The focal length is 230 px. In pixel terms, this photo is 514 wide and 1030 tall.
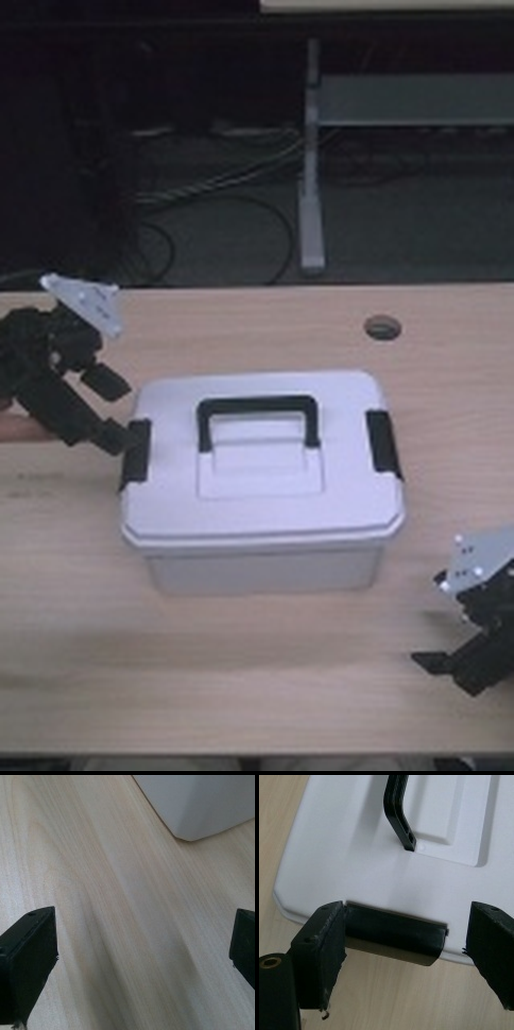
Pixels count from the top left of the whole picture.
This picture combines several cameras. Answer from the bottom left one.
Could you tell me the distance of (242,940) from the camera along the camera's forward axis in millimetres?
87

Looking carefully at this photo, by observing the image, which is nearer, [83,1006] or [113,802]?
[83,1006]

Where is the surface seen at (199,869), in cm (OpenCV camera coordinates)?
(4.5, -2.0, 14.6)

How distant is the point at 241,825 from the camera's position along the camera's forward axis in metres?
0.158

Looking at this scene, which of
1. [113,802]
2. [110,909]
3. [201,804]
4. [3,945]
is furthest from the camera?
[113,802]

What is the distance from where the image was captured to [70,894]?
0.452 feet

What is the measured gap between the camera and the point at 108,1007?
11.9 cm

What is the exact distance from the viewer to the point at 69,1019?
0.383ft

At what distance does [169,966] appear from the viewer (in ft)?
0.417

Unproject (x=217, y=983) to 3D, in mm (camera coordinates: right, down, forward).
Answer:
(48, 44, 125)

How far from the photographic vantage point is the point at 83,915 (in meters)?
0.134

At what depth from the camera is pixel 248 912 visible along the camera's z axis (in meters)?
0.087

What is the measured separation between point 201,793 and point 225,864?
5.5 centimetres

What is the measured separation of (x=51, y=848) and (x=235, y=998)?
138mm

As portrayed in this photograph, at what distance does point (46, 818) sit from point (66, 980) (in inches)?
4.19

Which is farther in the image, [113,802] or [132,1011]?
[113,802]
